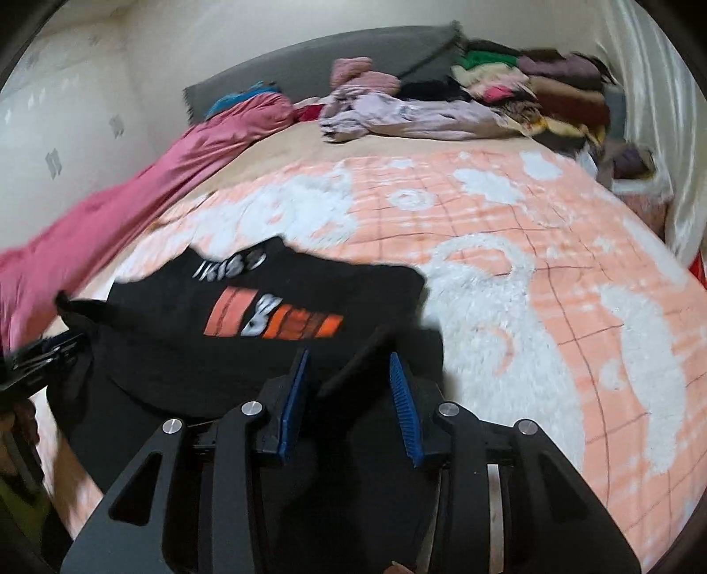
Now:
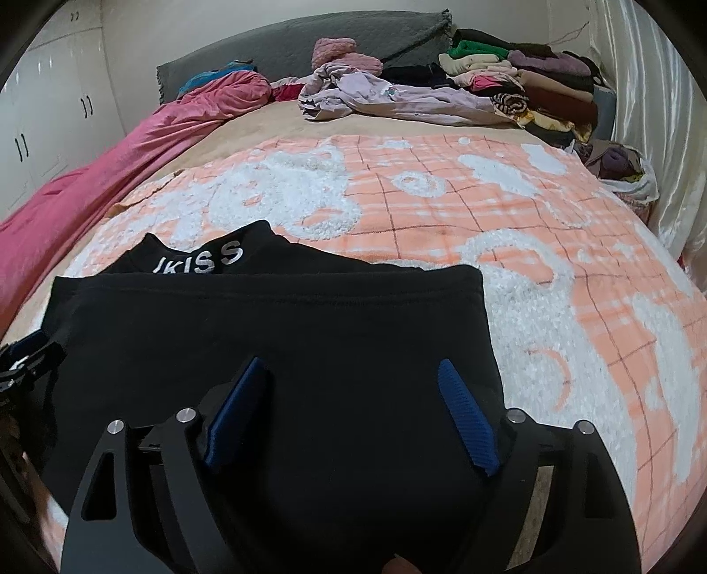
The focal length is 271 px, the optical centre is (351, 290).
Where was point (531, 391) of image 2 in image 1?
[473, 358]
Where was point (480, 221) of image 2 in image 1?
[456, 228]
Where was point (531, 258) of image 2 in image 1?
[496, 255]
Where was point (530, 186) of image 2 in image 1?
[516, 193]
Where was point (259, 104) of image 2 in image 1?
[284, 125]
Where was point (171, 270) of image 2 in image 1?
[207, 274]
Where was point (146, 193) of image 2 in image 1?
[184, 211]
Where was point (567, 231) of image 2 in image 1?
[541, 231]
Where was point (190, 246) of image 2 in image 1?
[224, 255]
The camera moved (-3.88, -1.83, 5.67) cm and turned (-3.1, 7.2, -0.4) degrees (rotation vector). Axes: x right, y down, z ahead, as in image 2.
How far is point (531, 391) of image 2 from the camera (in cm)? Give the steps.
In image 1: (473, 358)
Lens distortion: too large to triangulate
Depth by eye ~ 11.3 cm
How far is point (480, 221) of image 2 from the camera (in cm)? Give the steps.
In image 1: (456, 228)
Lens distortion: too large to triangulate
Depth by eye ~ 22.1 cm
